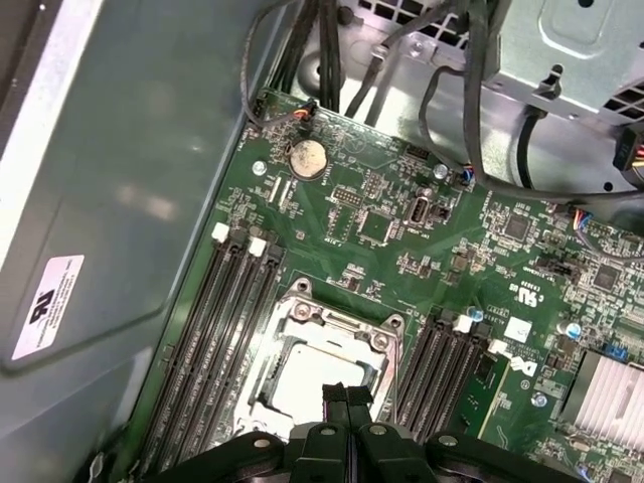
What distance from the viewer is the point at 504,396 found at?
22.4 cm

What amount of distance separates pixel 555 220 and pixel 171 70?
209mm

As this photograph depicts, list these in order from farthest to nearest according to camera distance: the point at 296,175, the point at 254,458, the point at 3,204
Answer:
the point at 296,175 > the point at 254,458 > the point at 3,204

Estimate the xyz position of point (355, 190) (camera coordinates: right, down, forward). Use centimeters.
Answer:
(1.9, -3.1, 22.2)

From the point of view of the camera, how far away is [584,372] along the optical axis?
219mm

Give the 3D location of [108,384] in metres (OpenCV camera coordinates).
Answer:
(-0.102, 0.066, 0.188)

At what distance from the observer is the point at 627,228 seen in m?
0.236

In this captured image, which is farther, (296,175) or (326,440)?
(296,175)

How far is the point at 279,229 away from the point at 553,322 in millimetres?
164

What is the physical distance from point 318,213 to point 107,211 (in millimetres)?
118

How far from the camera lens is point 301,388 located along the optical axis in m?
0.216

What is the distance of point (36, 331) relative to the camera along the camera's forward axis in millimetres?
112

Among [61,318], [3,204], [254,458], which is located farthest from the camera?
[61,318]

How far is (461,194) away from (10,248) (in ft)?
0.669

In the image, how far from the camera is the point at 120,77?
0.104 m

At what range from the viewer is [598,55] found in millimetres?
140

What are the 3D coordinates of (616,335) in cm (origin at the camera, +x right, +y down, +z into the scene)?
(16.7, 5.1, 22.4)

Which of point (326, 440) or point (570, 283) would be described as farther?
point (570, 283)

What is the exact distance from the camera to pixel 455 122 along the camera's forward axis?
0.773 ft

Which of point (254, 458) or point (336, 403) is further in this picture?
point (336, 403)

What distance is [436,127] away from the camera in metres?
0.236

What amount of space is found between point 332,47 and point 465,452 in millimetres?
211

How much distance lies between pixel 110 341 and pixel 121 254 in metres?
0.044
